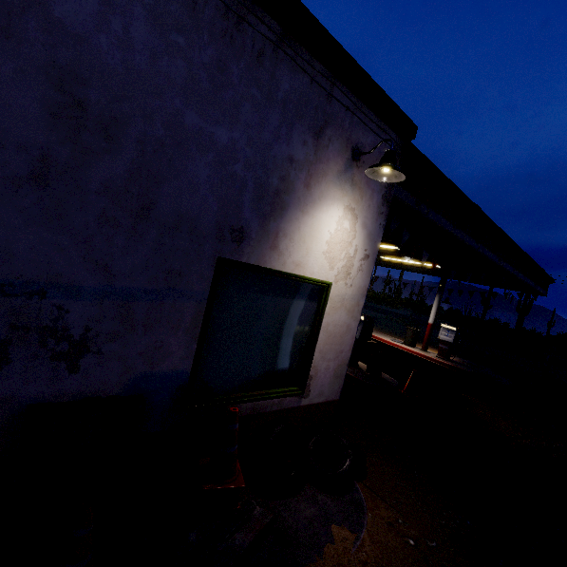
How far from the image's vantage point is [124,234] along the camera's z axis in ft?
7.82

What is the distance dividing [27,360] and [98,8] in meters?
2.46

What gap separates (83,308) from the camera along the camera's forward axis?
2.31 m

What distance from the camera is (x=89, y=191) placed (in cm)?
218

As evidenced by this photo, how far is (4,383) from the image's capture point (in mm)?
2099

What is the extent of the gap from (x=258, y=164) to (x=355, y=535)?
4.01m

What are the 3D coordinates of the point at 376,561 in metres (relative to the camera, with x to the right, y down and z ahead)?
(0.91, 2.74, 3.03)

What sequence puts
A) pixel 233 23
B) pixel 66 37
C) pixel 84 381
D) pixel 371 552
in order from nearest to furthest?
pixel 66 37
pixel 84 381
pixel 233 23
pixel 371 552

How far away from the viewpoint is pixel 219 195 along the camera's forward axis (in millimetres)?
2821

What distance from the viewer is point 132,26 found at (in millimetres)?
2138

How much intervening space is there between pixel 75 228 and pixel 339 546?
3786mm

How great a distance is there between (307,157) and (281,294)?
1.59 meters

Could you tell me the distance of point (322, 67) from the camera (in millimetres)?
3267

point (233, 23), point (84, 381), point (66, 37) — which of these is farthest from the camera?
point (233, 23)

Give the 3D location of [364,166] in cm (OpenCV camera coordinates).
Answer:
(107, -156, 403)

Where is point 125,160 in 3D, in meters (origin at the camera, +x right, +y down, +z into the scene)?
(-1.20, -0.94, 2.28)

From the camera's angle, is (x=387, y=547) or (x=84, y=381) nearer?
(x=84, y=381)

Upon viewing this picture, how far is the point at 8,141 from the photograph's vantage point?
1.86 m

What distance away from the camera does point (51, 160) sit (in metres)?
2.01

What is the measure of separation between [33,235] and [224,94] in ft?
6.17

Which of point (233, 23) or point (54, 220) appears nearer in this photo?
point (54, 220)

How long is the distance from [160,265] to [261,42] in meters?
2.24

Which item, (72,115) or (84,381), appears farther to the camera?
(84,381)
